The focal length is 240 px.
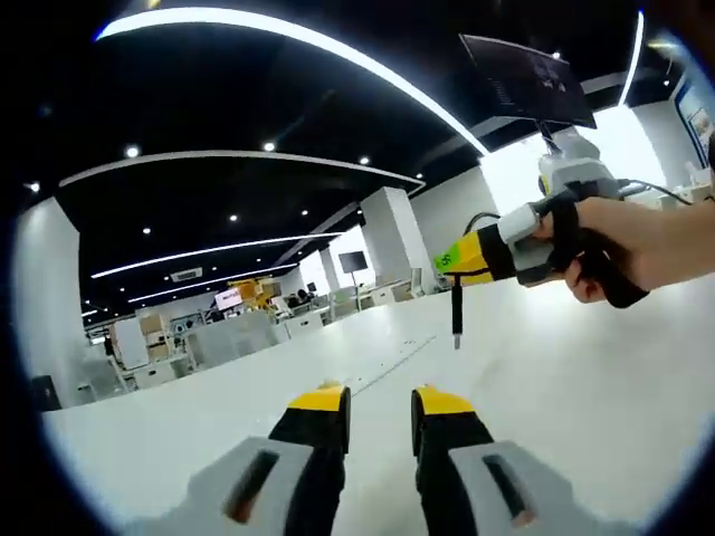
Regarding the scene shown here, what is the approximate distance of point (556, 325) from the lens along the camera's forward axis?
22.5cm

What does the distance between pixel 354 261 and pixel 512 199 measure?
3.350 m

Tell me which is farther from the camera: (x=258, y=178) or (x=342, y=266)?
(x=342, y=266)

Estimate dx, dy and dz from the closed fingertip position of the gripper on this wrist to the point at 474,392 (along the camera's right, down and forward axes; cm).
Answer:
(8.9, 5.2, 5.0)

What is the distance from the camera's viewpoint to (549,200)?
0.136 meters

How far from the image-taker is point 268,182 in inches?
122.55

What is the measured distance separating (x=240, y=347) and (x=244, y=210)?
3277 millimetres

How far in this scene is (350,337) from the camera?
1.828 ft

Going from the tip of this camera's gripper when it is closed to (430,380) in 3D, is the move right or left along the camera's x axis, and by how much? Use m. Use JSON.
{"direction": "right", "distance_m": 0.061}

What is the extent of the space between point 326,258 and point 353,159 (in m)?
2.833

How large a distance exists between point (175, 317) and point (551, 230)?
7.091 metres

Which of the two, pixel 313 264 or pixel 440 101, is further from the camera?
pixel 313 264

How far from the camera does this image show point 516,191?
3.859 meters

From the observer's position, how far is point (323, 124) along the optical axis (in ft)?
7.946

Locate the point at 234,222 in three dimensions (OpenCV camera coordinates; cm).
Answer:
(-262.3, -97.0, 376.2)

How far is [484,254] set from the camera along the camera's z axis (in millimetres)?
173

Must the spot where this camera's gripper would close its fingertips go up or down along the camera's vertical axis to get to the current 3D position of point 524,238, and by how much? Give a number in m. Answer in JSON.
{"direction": "up", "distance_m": 0.078}

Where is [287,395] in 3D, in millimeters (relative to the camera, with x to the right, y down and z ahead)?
(-118, 163, 274)

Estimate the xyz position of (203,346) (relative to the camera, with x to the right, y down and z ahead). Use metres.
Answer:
(-0.856, 0.359, 0.913)

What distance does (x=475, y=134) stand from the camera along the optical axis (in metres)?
3.289

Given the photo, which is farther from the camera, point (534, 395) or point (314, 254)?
point (314, 254)

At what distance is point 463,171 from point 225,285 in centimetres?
651.7

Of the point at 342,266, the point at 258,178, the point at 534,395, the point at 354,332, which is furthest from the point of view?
the point at 342,266

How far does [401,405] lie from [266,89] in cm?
259.4

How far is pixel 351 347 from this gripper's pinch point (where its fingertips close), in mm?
347

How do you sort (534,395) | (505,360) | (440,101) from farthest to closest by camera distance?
1. (440,101)
2. (505,360)
3. (534,395)

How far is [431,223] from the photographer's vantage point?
5.449 meters
